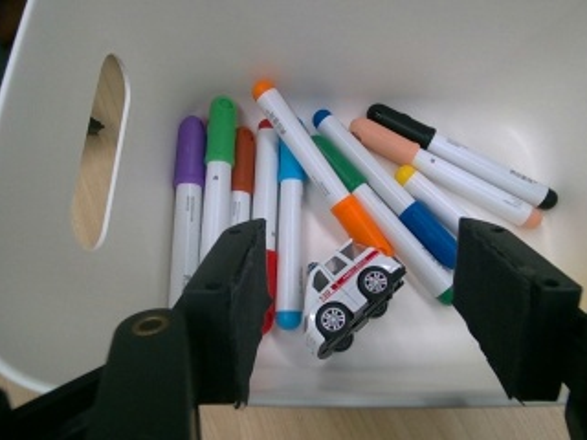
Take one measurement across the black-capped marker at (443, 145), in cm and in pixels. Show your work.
Actual size ≈ 13.4 cm
Edges: (370, 108), (555, 203)
Size in pixels = √((555 - 370)² + (203 - 108)²) = 208 px
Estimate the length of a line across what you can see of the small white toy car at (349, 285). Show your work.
Actual size ≈ 5.9 cm
Edges: (304, 331), (382, 253)
Size in pixels = √((382 - 304)² + (331 - 253)²) = 110 px
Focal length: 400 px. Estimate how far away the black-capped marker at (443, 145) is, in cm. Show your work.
Depth = focal length · actual size / size in pixels = 400 · 13.4 / 208 = 25.8 cm
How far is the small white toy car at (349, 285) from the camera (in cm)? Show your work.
Depth = focal length · actual size / size in pixels = 400 · 5.9 / 110 = 21.5 cm
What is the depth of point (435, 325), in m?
0.241
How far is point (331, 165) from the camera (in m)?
0.248
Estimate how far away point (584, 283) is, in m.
0.234
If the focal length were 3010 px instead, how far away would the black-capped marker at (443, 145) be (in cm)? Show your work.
Depth = focal length · actual size / size in pixels = 3010 · 13.4 / 208 = 193.9 cm
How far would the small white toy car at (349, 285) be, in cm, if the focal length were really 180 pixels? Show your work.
Depth = focal length · actual size / size in pixels = 180 · 5.9 / 110 = 9.7 cm
